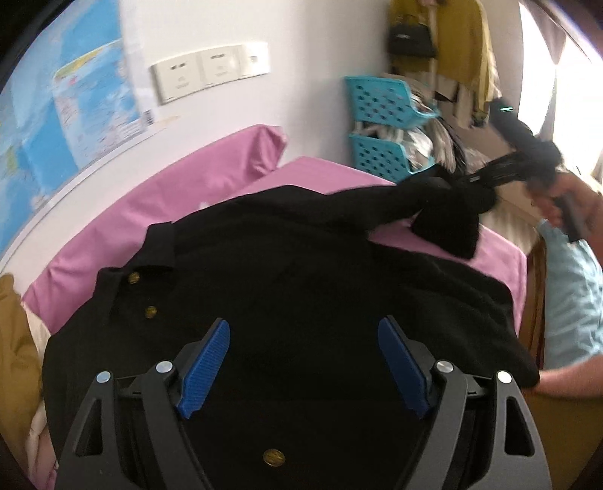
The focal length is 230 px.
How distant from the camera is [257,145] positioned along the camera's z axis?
452 mm

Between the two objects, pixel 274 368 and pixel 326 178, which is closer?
pixel 274 368

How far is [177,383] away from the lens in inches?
2.47

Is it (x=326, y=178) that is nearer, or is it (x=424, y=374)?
(x=424, y=374)

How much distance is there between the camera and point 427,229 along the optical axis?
0.755ft

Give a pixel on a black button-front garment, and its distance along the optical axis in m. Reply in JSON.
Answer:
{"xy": [286, 287], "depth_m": 0.189}

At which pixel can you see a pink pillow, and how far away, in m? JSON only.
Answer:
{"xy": [242, 159], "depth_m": 0.443}

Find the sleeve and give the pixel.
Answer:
[433, 200]

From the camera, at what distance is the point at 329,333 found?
0.533ft

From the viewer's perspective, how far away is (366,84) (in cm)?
51.2

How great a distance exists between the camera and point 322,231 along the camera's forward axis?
0.228m

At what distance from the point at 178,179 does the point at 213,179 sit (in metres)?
0.077

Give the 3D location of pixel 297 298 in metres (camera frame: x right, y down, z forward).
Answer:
(-0.002, 0.031, 0.182)

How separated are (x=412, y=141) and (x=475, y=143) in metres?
1.070

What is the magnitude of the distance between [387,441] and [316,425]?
5.0 cm

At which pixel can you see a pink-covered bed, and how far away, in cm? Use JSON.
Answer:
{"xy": [181, 189], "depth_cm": 36.6}

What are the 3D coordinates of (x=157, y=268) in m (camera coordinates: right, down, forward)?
(-0.154, 0.009, 0.216)

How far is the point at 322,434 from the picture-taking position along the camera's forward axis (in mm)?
117

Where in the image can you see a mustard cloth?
(15,350)

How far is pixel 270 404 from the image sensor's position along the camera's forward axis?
0.132 meters

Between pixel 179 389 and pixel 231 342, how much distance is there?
10.6cm

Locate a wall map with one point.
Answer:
[64,113]

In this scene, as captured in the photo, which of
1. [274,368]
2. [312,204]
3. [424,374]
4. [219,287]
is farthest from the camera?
[312,204]
